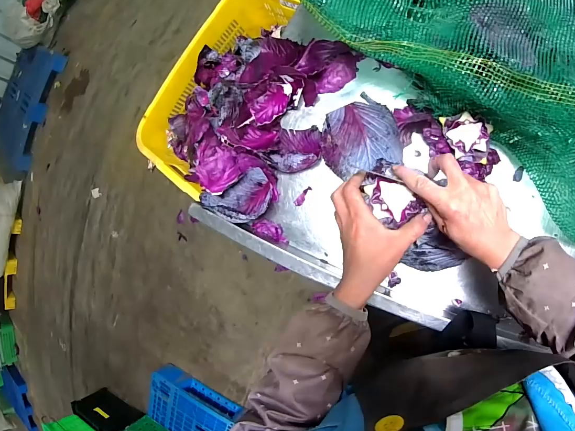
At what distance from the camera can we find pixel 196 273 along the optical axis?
4.748 feet

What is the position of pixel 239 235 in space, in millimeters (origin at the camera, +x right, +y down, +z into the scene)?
(-73, 30, 480)

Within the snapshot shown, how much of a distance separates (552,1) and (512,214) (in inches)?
12.66

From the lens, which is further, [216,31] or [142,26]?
[142,26]

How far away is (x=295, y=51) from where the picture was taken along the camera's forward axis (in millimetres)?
469

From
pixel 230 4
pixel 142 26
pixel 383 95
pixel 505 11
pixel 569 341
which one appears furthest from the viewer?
pixel 142 26

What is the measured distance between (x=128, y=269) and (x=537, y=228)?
1737 mm

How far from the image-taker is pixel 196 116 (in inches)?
36.38

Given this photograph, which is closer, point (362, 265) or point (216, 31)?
point (362, 265)

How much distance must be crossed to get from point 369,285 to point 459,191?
13.7cm

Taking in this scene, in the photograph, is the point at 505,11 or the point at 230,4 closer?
the point at 505,11

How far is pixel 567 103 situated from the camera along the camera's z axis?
9.42 inches

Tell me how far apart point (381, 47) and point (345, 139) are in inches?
5.71

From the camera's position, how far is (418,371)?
27.5 cm

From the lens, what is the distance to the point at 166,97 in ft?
2.824

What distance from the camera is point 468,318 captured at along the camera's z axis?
359 mm

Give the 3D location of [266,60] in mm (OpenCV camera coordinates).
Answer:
(-45, -264, 512)

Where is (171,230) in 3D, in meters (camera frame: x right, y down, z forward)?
(-0.575, 0.083, 1.511)

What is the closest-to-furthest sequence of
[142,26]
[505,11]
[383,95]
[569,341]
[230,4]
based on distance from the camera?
[569,341], [505,11], [383,95], [230,4], [142,26]

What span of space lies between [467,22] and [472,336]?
1.333 ft

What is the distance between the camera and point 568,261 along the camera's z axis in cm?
21.3

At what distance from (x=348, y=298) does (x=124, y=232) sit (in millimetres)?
1583

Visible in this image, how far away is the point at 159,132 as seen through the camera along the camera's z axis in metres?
0.925
